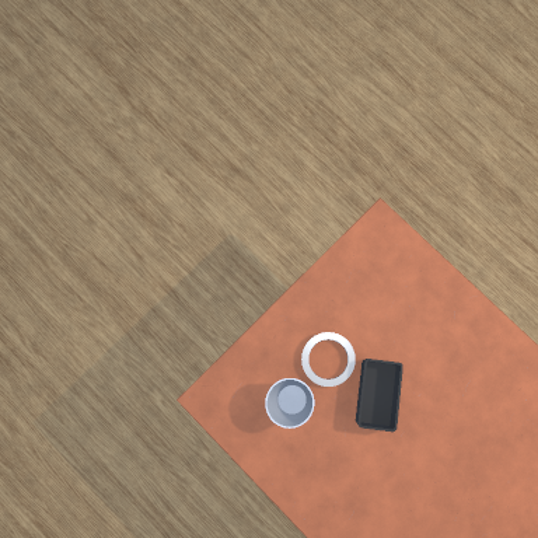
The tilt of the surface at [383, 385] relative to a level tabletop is 0°.
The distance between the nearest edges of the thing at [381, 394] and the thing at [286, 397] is 9 cm.
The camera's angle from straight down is 11°.
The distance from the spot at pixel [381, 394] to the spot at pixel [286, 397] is 18 cm.
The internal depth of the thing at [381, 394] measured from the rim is 6 cm.
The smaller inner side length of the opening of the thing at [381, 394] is 6 cm.
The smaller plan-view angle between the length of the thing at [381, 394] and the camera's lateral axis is 82°.
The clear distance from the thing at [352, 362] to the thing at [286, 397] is 2 cm.
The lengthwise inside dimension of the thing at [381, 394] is 12 cm.
